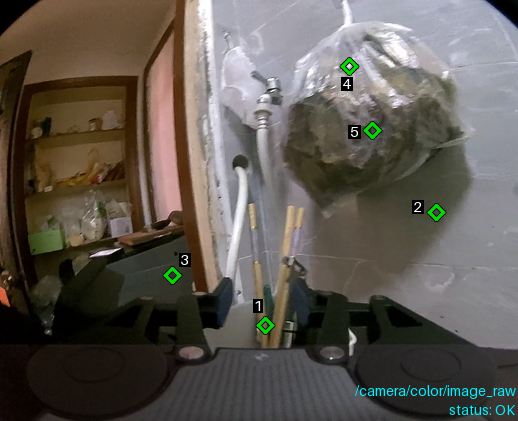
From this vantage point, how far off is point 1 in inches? Looks like 8 inches.
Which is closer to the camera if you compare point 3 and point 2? Point 2.
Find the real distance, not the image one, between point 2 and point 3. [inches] Looks like 34 inches.
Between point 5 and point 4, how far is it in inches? It comes to 3 inches.
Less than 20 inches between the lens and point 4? Yes
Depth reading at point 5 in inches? Estimated at 9 inches.
